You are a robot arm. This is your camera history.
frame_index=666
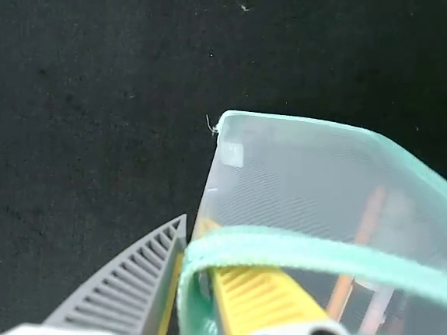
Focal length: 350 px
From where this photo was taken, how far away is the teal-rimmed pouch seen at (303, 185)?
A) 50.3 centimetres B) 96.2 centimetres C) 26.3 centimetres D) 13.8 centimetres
C) 26.3 centimetres
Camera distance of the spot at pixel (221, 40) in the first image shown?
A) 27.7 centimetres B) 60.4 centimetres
A) 27.7 centimetres
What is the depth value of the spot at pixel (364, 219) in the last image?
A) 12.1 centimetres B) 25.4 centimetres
B) 25.4 centimetres
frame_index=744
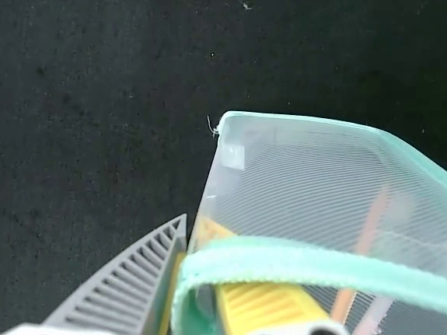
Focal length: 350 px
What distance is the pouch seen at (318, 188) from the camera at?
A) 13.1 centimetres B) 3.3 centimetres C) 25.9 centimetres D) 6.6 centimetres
C) 25.9 centimetres
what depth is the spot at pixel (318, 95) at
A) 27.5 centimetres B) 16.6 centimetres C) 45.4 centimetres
A) 27.5 centimetres
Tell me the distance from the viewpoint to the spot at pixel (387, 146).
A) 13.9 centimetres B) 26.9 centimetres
B) 26.9 centimetres
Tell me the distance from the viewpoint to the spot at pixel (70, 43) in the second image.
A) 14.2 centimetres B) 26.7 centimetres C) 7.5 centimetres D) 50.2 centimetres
B) 26.7 centimetres
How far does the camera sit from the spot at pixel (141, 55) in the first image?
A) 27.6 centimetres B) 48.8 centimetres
A) 27.6 centimetres
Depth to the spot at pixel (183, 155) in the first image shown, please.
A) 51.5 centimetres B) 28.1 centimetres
B) 28.1 centimetres
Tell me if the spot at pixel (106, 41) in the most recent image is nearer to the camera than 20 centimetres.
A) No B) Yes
A) No
